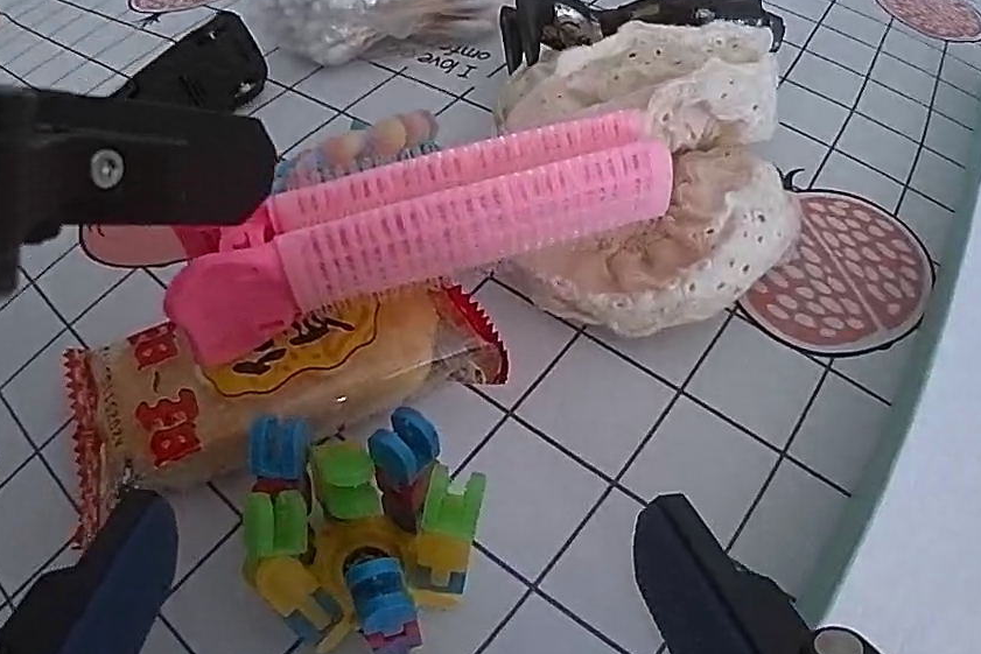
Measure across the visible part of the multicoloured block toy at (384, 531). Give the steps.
Physical size ≈ 3.8 cm
Edges: (243, 522), (473, 538)
Size in the image = sqrt((473 - 243)^2 + (538 - 522)^2) = 231 px
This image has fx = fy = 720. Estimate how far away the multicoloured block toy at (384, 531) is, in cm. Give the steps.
Depth = focal length * physical size / size in the image = 720 * 3.8 / 231 = 11.8 cm
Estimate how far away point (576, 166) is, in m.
0.138
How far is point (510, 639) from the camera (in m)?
0.129
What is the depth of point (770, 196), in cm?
15.7
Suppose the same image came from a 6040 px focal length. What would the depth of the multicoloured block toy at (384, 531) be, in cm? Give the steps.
Depth = focal length * physical size / size in the image = 6040 * 3.8 / 231 = 99.4 cm
